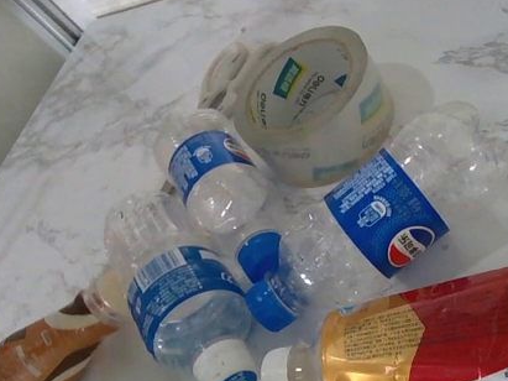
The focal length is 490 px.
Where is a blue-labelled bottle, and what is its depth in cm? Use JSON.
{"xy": [186, 298], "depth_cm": 26.2}
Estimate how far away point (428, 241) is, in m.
0.249
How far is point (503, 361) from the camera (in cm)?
17.5
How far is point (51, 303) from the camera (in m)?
0.422
